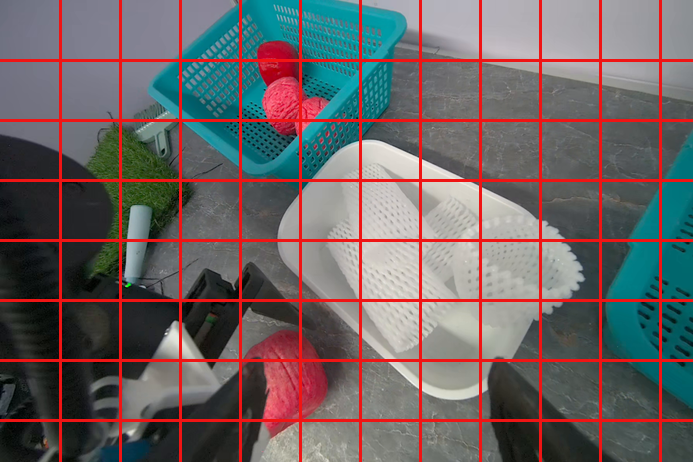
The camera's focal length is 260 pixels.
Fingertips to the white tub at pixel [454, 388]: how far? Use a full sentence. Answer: The distance from the fingertips to the white tub at pixel [454, 388] is 12.6 cm.
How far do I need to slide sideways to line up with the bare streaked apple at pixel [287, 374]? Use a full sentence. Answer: The off-center distance of the bare streaked apple at pixel [287, 374] from the gripper centerline is 7.5 cm left.
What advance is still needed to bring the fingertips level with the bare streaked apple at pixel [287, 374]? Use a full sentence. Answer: Looking down the gripper's axis, the fingertips are behind the bare streaked apple at pixel [287, 374] by 8.3 cm.
